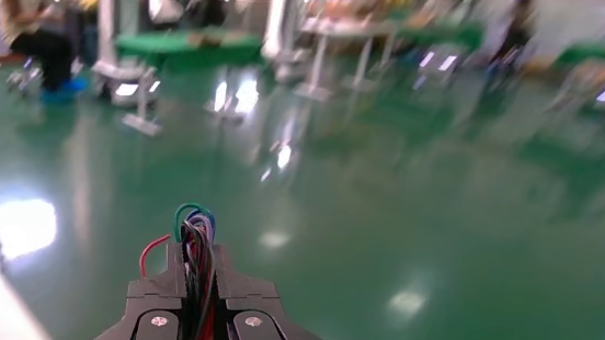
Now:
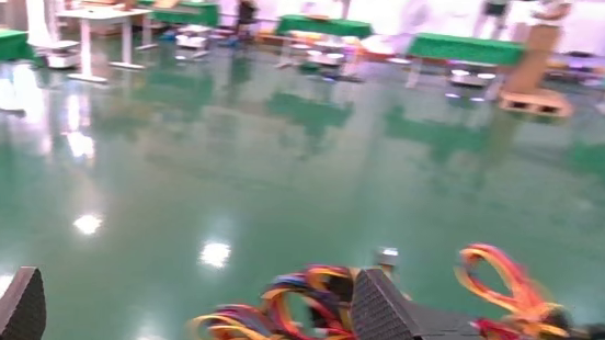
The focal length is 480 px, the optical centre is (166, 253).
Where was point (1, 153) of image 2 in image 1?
[210, 155]
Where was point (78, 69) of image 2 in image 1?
[304, 83]
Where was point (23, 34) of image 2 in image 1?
[258, 44]
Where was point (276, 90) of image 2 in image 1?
[536, 132]
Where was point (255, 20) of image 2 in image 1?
[528, 48]
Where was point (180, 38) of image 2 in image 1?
[425, 61]
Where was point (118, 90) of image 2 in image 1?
[341, 109]
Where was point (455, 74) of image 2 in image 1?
out of view
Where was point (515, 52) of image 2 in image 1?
out of view
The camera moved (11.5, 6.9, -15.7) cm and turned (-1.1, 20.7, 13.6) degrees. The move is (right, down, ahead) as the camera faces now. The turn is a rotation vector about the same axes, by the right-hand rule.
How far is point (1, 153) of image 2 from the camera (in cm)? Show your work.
Same point in image 1: (210, 155)
Lens distortion: small
With the camera's turn undone = (210, 155) rotated by (1.1, -20.7, -13.6) degrees = (7, 154)
Shift in x = 7 - 1 = 6 px, too small to triangulate
Estimated depth ≈ 343.9 cm
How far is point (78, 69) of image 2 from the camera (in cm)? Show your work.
Same point in image 1: (304, 83)
Lens distortion: small
With the camera's turn undone = (304, 83) rotated by (1.1, -20.7, -13.6) degrees = (85, 69)
Shift in x = 85 - 78 = 7 px, too small to triangulate
Estimated depth ≈ 577.8 cm
